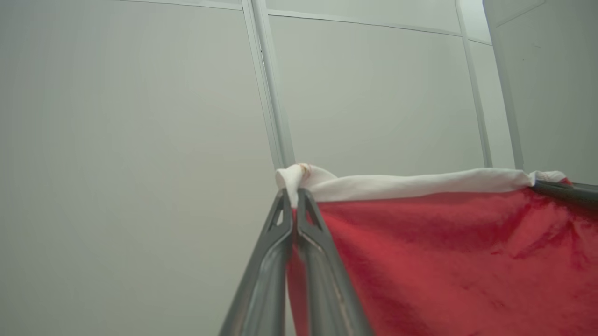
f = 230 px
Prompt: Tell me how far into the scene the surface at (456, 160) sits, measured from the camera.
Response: It's roughly 101.0 cm from the lens.

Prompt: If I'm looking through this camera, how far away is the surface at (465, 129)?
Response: Estimated at 105.0 cm.

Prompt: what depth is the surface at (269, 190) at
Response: Roughly 65.3 cm from the viewpoint.

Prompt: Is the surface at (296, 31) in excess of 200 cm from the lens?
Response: no

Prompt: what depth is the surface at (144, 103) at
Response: Estimated at 53.4 cm.

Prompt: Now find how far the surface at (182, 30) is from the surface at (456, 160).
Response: Around 113.1 cm.

